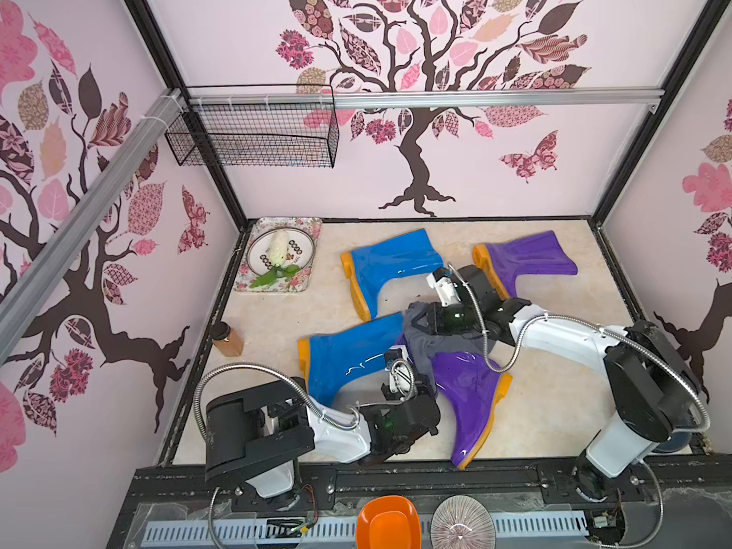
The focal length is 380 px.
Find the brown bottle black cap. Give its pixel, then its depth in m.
(227, 340), 0.871 m
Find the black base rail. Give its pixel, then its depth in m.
(175, 486), 0.765 m
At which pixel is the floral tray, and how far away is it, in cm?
(278, 255), 108.2 cm
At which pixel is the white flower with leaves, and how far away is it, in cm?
(279, 241), 111.1 cm
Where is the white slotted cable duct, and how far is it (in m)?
(570, 522), 0.718 m
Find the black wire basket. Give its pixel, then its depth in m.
(226, 127), 0.964 m
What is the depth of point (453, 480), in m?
0.77
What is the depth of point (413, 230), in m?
1.19
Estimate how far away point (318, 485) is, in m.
0.75
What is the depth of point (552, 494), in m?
0.74
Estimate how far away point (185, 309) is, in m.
0.93
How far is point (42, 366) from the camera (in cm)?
58.4
